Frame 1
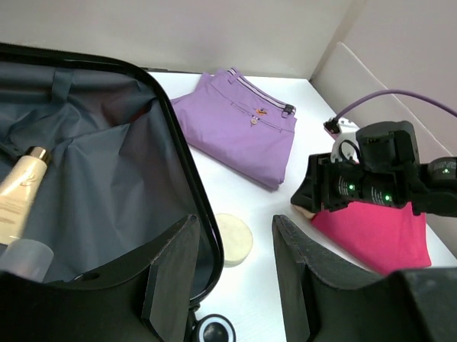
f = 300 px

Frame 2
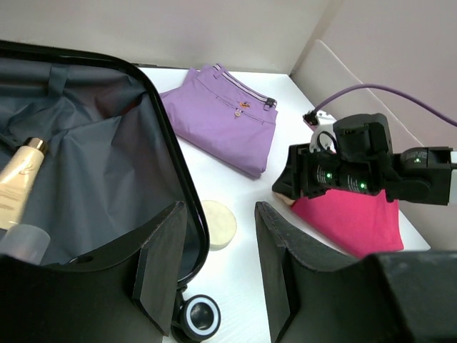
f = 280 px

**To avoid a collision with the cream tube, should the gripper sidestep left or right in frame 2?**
right

